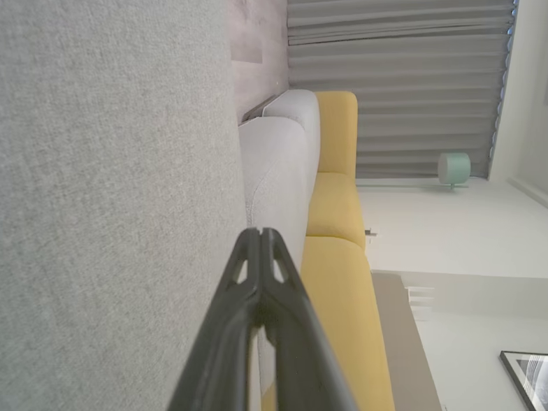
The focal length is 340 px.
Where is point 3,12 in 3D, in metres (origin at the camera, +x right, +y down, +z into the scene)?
(-0.088, -0.063, 0.104)

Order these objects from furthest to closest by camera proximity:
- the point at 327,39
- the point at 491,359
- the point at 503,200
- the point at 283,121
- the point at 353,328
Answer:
1. the point at 327,39
2. the point at 503,200
3. the point at 491,359
4. the point at 283,121
5. the point at 353,328

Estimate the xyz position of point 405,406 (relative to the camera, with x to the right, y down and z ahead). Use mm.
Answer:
(470, 722, 1218)

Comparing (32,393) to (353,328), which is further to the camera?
(353,328)

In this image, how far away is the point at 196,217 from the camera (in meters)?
0.248

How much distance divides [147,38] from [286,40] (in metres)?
3.422

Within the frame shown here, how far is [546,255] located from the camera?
213.5cm

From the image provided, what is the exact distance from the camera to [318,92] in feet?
9.493

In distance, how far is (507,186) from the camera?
341.0cm

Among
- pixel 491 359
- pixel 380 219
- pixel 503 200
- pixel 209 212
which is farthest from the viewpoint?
pixel 503 200

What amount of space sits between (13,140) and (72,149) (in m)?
0.025

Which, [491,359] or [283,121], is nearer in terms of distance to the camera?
[283,121]

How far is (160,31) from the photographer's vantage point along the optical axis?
0.655 feet

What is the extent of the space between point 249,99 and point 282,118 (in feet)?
1.691

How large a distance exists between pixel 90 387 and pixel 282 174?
0.768 m

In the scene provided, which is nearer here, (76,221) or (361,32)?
(76,221)

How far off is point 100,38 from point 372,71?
363.8cm

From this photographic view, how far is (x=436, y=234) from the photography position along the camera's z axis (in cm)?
245.4

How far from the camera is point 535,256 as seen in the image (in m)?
2.122

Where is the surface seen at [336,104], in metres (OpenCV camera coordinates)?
(0.502, -0.820, 2.805)

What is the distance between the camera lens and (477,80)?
3.319m

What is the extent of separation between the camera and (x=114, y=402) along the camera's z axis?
159 mm

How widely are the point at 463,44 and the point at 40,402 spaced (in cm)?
394.3
